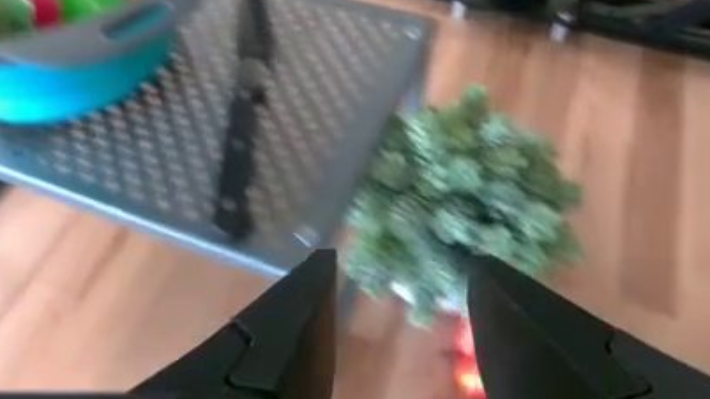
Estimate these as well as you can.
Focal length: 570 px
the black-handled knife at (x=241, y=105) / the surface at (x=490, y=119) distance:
14.4 centimetres
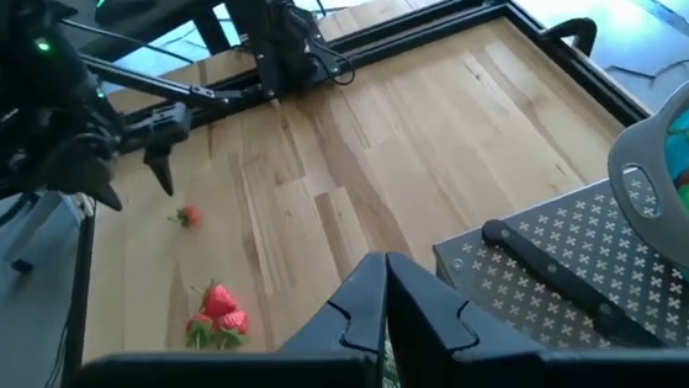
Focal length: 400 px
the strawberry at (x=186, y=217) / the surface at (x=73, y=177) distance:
18.8 centimetres
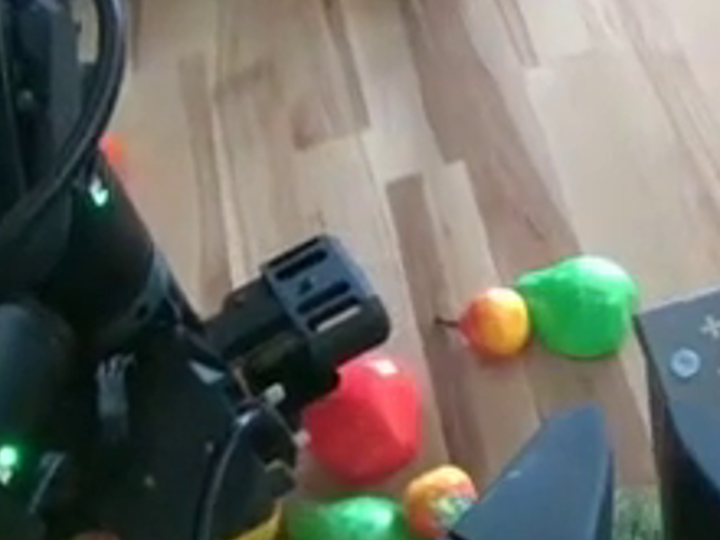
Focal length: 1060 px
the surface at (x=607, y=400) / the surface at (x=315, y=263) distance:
14.8 centimetres
